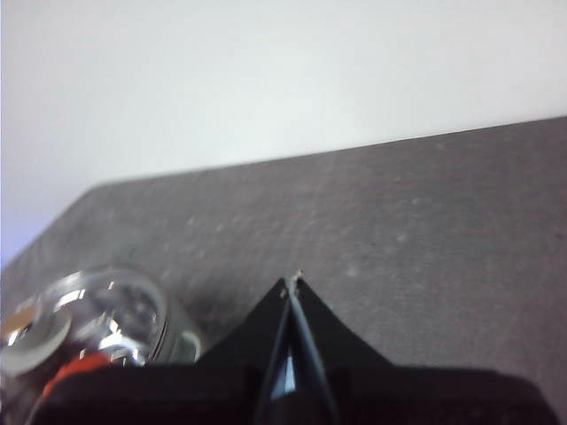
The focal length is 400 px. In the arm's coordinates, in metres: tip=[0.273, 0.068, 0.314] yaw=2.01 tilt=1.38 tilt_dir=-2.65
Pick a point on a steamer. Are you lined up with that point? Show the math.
Steamer: at (97, 318)
Spot straight below the gripper: below the image
Error right in the image: about -0.300 m
Error up in the image: about 0.245 m
Image right, in the arm's axes = (cos(yaw), sin(yaw)) = (cos(2.01), sin(2.01)) = (-0.425, 0.905)
Image up, in the arm's axes = (-sin(yaw), cos(yaw)) = (-0.905, -0.425)
Move = error right * image right + error up * image up = -0.300 * (-0.425, 0.905) + 0.245 * (-0.905, -0.425) = (-0.094, -0.376) m
Target = tip + move = (0.273, 0.068) + (-0.094, -0.376) = (0.179, -0.308) m
Distance to move = sqrt((-0.094)^2 + (-0.376)^2) = 0.388 m
Lined up (within 0.02 m)? 0.388 >= 0.02, so no
